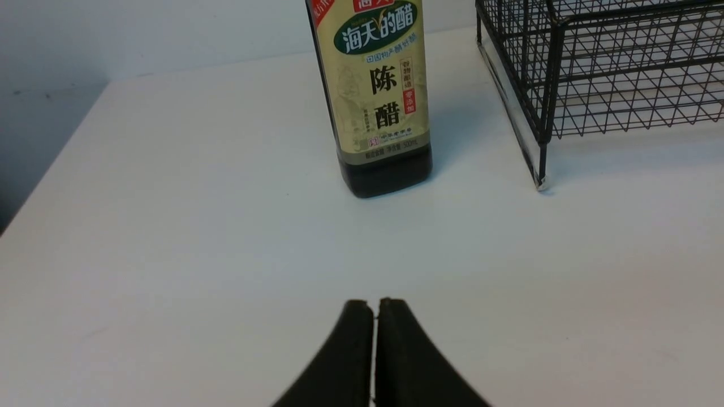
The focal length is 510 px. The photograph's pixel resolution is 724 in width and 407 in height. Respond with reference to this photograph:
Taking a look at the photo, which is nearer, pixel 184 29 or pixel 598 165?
pixel 598 165

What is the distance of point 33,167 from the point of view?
0.675 m

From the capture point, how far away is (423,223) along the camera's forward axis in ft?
1.135

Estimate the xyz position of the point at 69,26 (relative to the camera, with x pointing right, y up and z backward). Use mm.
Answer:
(-316, 198, -552)

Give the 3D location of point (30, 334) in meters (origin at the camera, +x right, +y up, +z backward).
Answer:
(-0.206, -0.078, -0.317)

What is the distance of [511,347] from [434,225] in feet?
0.333

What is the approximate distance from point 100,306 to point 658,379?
1.053 ft

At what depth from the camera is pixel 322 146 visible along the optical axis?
432 mm

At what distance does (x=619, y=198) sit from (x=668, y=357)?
120mm

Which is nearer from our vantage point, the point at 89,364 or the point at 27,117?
the point at 89,364

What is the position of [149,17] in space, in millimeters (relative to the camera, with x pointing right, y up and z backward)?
(-228, 205, -547)

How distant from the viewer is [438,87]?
0.479 metres

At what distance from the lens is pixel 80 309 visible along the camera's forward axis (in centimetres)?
32.8

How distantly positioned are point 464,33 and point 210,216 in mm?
347

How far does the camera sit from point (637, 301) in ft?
0.914

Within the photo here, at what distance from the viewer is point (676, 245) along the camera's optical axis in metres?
0.304

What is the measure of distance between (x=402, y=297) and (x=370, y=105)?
0.401 ft

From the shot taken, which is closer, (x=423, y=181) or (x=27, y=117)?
(x=423, y=181)

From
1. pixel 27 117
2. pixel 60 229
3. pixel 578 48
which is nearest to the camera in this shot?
pixel 60 229

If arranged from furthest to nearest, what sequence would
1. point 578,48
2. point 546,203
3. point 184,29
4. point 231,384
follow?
point 184,29 → point 578,48 → point 546,203 → point 231,384

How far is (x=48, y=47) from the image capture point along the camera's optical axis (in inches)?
22.36

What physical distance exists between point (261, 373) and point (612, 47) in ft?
1.324

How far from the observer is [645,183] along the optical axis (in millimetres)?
347
